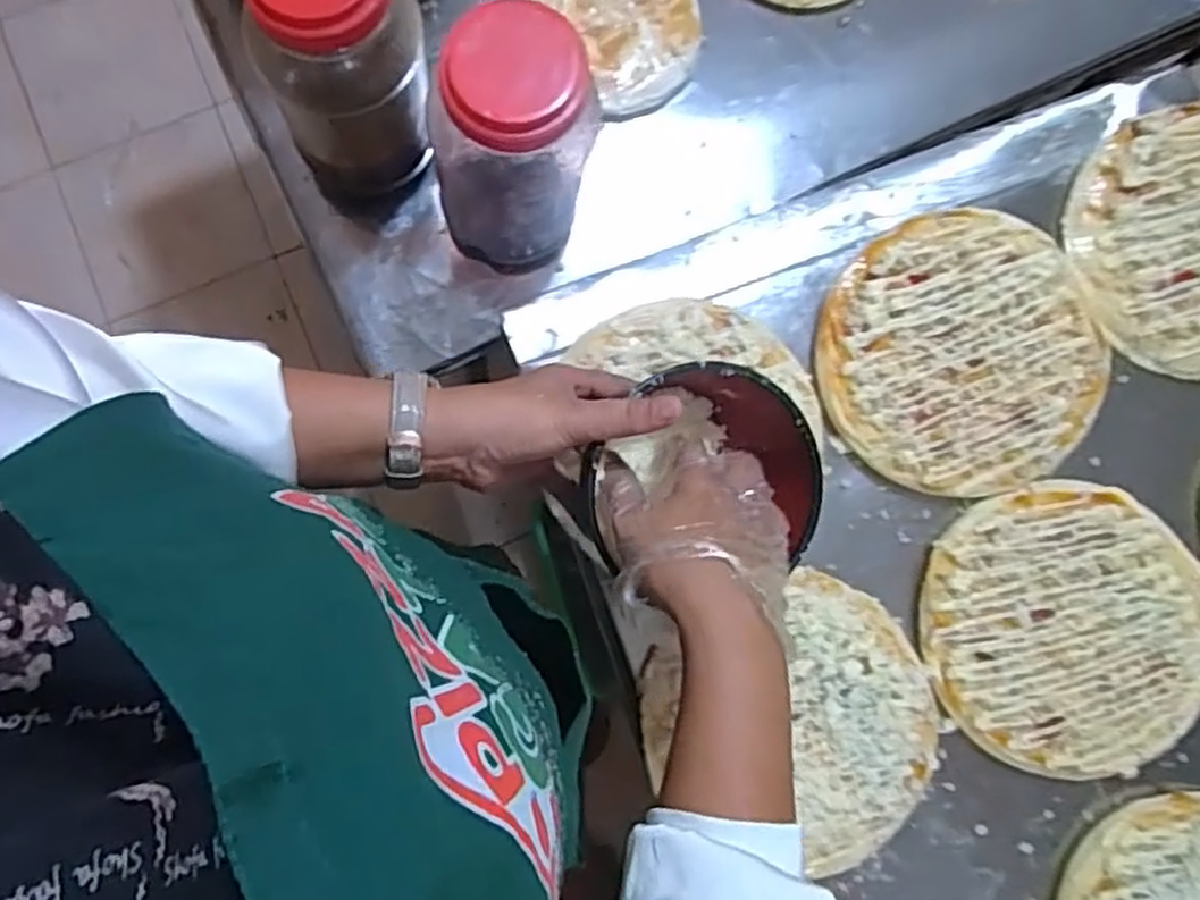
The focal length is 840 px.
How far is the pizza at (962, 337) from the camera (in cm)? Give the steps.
Opposite edges: (813, 353), (1112, 353)
Physical span ≈ 21.4 cm
Span in the image = 1112 − 813 = 299 px
Distance from the camera = focal length × physical span ÷ span in the image = 840 × 21.4 ÷ 299 = 60.1 cm
